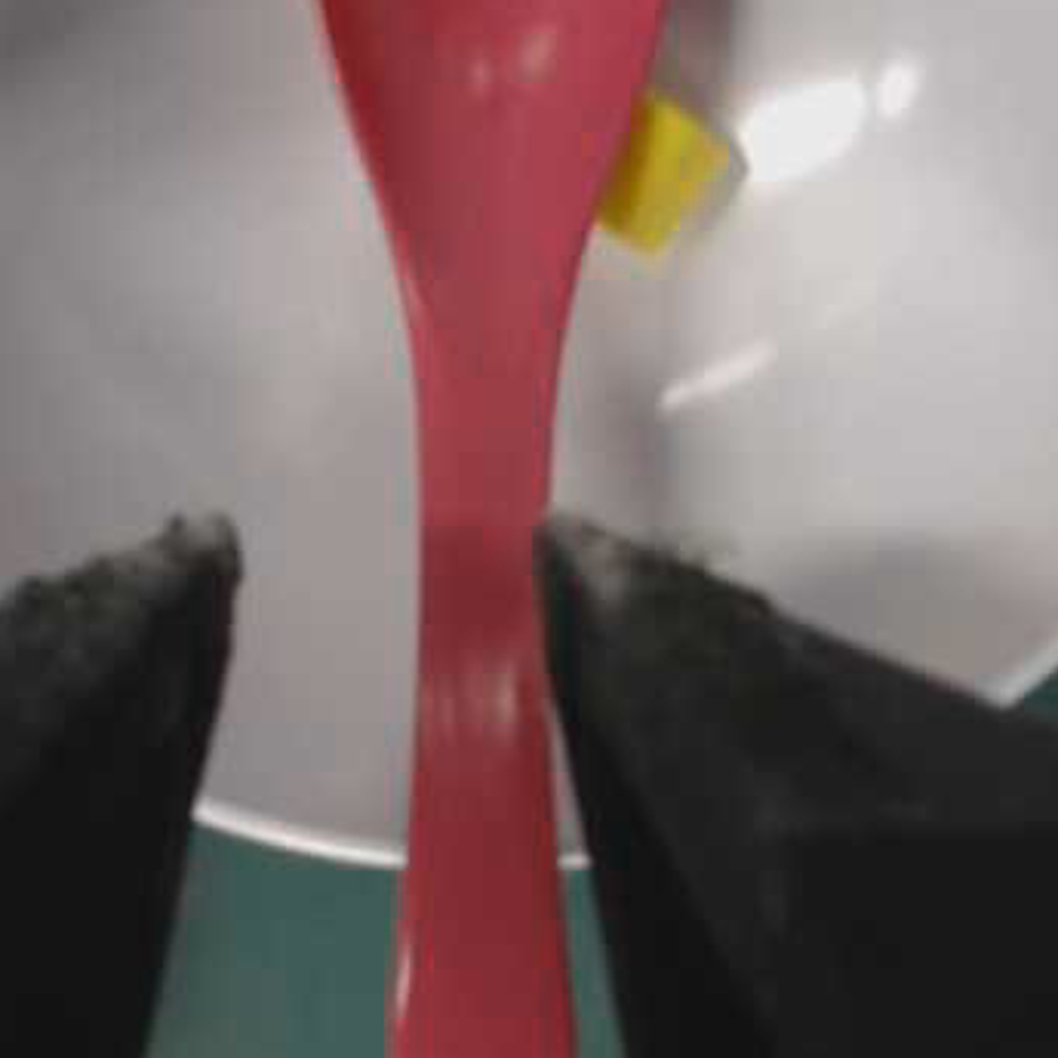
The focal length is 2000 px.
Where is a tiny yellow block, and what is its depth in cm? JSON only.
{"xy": [672, 170], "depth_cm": 21.6}
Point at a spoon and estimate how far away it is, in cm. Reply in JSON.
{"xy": [487, 109], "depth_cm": 21.3}
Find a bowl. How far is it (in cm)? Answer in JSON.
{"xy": [7, 201], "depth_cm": 21.3}
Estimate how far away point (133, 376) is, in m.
0.219
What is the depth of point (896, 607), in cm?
19.2
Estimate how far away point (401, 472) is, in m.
0.222
